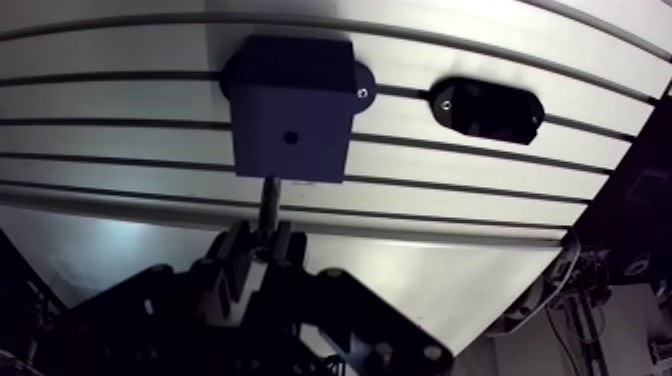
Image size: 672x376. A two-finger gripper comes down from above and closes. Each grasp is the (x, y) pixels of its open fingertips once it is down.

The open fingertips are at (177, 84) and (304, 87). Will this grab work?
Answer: No

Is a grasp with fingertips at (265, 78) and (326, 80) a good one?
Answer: No

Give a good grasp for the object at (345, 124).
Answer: [[229, 76], [363, 83]]

